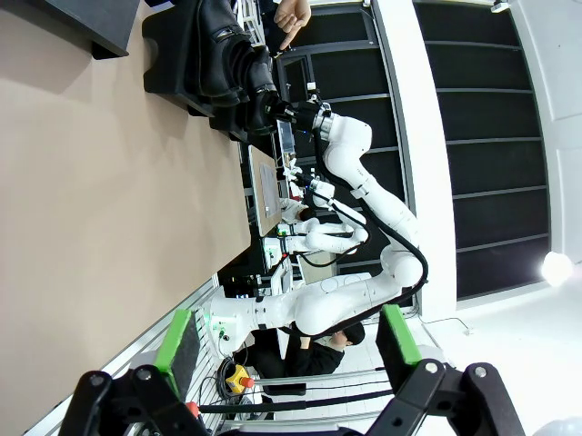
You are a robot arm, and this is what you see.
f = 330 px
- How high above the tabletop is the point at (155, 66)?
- It's 2 cm up.
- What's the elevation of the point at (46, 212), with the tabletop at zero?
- It's 0 cm up.
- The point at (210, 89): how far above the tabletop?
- It's 11 cm up.
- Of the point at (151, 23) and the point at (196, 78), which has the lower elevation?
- It's the point at (151, 23).
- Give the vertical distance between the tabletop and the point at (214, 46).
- Its height is 13 cm.
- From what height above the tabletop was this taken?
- The camera is at 28 cm.
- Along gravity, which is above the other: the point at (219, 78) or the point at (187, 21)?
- It's the point at (219, 78).
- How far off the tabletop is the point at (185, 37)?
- Its height is 8 cm.
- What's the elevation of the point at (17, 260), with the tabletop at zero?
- It's 0 cm up.
